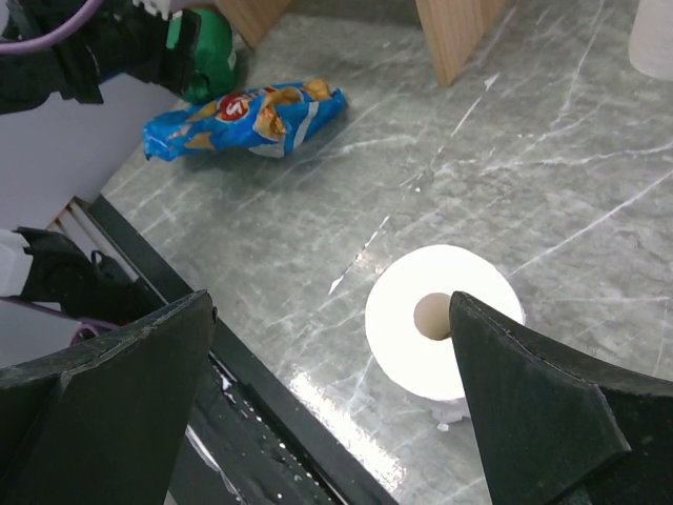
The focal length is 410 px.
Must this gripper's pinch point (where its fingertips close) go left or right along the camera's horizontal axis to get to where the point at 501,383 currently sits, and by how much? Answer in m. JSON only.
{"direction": "right", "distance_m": 0.043}

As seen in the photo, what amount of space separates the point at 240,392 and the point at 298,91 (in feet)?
1.145

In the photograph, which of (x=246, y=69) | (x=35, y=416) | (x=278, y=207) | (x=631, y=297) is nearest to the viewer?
(x=35, y=416)

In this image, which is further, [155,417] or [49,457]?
[155,417]

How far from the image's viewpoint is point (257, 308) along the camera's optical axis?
0.480m

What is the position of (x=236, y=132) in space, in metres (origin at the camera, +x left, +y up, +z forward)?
(0.128, 0.140, 0.487)

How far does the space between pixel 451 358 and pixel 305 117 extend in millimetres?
357

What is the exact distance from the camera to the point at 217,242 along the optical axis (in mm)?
551

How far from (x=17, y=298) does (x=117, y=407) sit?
1.507 feet

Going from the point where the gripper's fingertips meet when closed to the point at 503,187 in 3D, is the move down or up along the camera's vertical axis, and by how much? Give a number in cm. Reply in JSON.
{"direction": "up", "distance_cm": 8.3}

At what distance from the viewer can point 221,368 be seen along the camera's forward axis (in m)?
0.468

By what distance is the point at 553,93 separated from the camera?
44.8 centimetres

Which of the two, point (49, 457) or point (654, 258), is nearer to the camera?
point (49, 457)

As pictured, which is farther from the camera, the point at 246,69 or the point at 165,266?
the point at 246,69

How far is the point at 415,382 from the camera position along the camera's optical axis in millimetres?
277

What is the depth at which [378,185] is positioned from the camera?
1.598ft

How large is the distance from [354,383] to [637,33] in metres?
0.443

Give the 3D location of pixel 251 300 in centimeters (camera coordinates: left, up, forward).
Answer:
(11.0, -5.9, 48.9)

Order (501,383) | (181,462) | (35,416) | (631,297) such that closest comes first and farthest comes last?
(35,416) < (501,383) < (631,297) < (181,462)

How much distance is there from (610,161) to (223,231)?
0.453m

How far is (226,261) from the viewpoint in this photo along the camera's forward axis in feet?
1.739

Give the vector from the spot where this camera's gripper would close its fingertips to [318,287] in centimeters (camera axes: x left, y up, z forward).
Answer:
(2.4, -2.3, 31.1)

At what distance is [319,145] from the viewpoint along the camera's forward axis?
1.813 ft

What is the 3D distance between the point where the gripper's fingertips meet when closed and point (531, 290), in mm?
282

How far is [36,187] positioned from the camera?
681 mm

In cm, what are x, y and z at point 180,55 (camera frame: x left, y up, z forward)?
(19.7, 23.5, 49.2)

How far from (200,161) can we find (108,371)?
60.5cm
